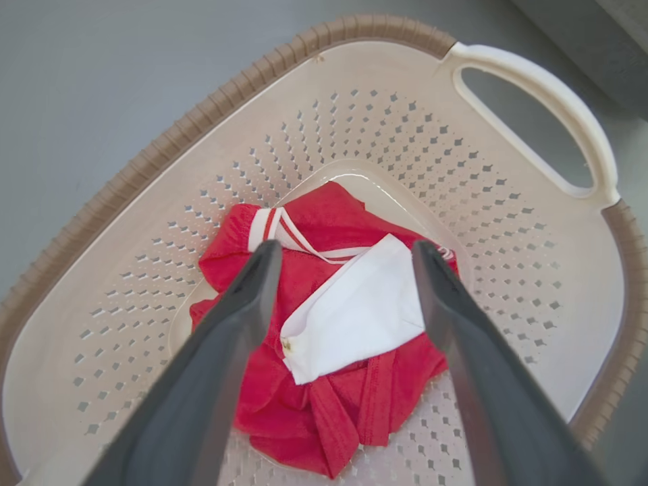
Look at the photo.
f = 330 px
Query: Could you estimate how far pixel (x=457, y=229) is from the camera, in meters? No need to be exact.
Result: Its depth is about 0.25 meters.
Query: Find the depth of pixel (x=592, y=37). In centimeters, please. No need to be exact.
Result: It's about 22 centimeters away.
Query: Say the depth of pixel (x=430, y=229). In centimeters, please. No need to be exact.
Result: Looks like 27 centimeters.
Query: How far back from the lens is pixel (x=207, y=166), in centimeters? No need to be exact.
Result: 17 centimeters from the camera.
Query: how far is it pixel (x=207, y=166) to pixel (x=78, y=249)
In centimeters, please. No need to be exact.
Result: ~7 centimeters
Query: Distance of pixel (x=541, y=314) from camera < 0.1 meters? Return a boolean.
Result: false
